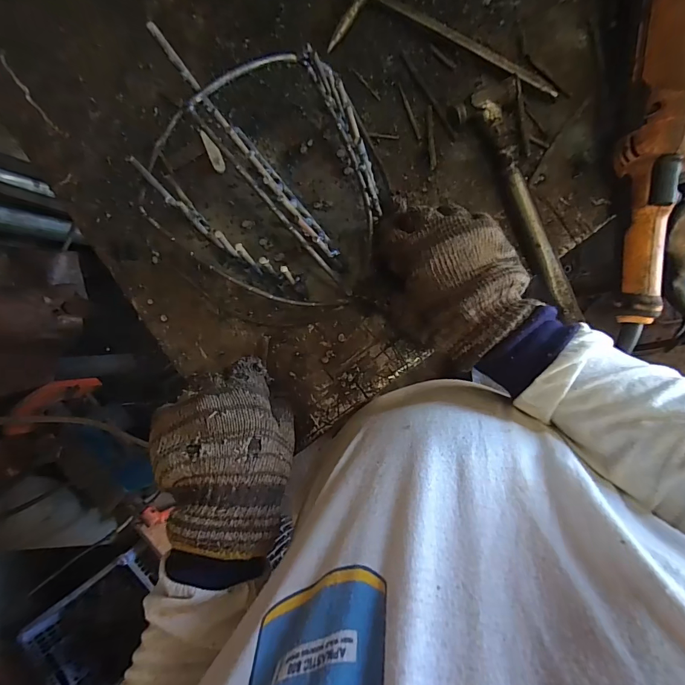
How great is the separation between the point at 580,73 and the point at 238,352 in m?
0.421

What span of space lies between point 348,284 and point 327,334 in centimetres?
5.5

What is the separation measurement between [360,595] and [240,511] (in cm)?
12.1

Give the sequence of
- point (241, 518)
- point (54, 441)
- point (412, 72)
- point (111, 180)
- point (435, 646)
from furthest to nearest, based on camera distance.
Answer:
point (54, 441) → point (111, 180) → point (412, 72) → point (241, 518) → point (435, 646)

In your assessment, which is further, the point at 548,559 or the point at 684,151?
the point at 684,151

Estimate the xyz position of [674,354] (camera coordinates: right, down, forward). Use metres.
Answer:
(0.951, 0.035, 1.099)

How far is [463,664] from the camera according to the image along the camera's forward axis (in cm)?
15.2

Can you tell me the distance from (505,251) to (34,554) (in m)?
1.608

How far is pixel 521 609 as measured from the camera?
168 millimetres

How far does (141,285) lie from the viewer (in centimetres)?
41.6

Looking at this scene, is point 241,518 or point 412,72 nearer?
point 241,518

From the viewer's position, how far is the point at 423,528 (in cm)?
20.2

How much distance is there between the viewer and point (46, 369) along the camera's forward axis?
84.1 centimetres

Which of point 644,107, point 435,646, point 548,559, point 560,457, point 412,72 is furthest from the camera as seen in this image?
point 412,72

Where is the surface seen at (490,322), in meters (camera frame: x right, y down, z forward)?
(0.110, -0.015, 0.286)

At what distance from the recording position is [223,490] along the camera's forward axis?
0.274m

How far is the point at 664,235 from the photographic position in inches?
12.33

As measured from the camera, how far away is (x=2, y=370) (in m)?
0.732

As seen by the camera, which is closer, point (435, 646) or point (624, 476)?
point (435, 646)

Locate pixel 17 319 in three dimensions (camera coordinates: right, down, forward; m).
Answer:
(-0.621, -0.043, 0.734)

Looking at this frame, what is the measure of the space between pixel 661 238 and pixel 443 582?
321 millimetres

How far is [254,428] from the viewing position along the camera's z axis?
296mm

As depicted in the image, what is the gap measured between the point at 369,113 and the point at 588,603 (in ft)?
1.379
